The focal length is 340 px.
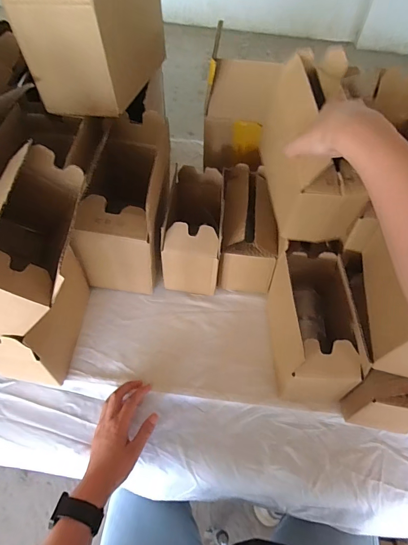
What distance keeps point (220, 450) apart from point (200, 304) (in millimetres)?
242

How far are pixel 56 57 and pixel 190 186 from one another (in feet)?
0.961

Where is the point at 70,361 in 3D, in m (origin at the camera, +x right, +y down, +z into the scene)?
(-0.222, 0.147, 0.562)

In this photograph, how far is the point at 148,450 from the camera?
0.501 metres

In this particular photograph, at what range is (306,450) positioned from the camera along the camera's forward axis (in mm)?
502

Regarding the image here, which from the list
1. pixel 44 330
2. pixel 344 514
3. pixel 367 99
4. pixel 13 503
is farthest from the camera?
pixel 13 503

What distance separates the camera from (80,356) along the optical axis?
1.866ft

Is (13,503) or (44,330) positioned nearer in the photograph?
(44,330)

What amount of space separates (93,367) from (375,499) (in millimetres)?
461

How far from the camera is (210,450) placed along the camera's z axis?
0.503 meters

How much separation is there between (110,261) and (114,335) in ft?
0.420

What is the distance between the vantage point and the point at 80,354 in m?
0.570

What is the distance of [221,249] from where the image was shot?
0.562 m

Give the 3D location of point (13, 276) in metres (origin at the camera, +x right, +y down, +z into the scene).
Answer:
(-0.207, 0.004, 0.369)

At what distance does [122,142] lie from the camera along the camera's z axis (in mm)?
608

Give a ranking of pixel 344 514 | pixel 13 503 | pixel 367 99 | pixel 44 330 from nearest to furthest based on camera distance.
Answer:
pixel 44 330, pixel 344 514, pixel 367 99, pixel 13 503

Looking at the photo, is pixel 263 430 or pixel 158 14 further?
pixel 158 14

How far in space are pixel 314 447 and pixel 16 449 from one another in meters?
0.498

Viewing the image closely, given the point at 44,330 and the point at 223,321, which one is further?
the point at 223,321

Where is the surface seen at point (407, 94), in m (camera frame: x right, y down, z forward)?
(0.343, -0.300, 0.571)

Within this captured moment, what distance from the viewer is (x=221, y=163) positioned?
27.88 inches

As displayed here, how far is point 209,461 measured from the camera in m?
0.496

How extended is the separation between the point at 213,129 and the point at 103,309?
0.397 m
